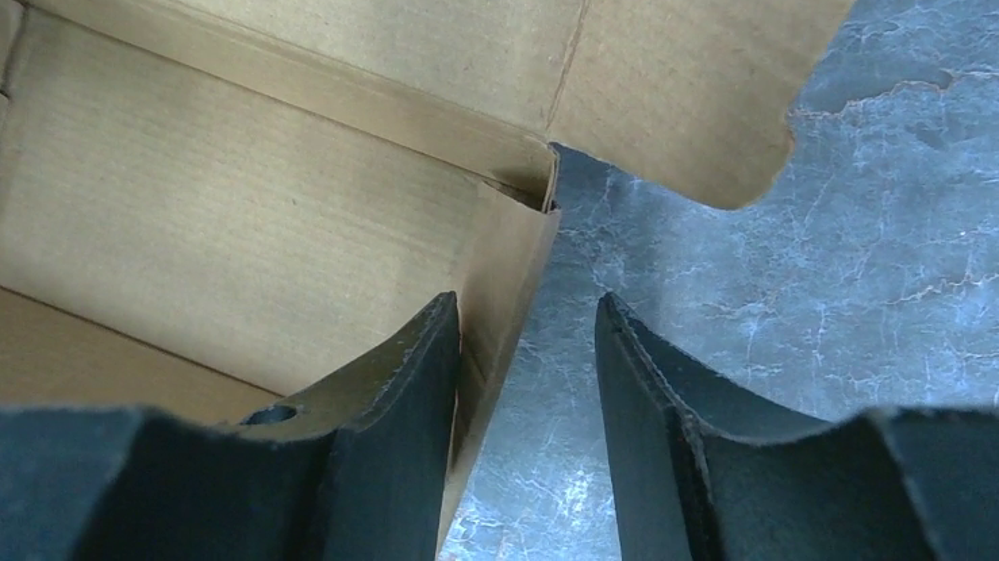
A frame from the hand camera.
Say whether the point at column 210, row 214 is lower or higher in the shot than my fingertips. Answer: higher
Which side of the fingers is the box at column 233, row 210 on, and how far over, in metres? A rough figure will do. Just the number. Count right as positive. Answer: -0.09
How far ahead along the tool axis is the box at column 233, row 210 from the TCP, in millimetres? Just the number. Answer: 39
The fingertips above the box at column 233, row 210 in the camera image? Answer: no
